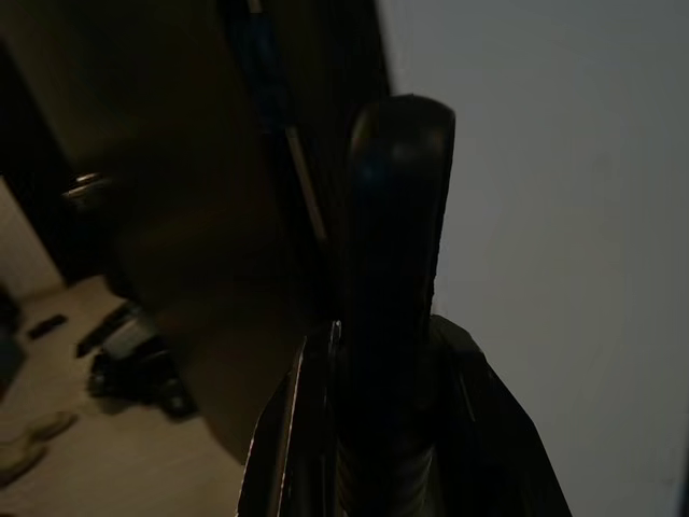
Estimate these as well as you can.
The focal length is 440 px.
For this photo, is pixel (526, 423) or pixel (603, 200) closer to the camera? pixel (526, 423)
Give the depth of pixel (648, 217) relative to the camera. 35.0 centimeters
At what distance from the camera does pixel (352, 466) appear? 8.7 centimeters
how far away is pixel (394, 79) from the camera in this shot 21.7 centimeters
